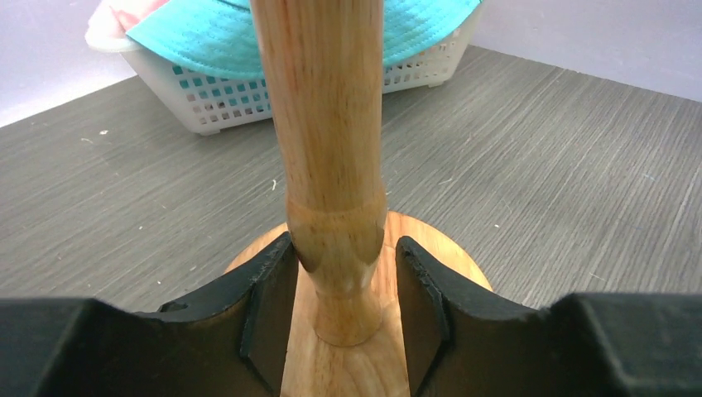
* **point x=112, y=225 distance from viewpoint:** 26.4 cm
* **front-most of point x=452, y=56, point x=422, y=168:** Point x=422, y=168
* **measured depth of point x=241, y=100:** 31.2 cm
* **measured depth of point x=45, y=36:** 39.6 cm
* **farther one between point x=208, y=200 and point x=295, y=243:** Point x=208, y=200
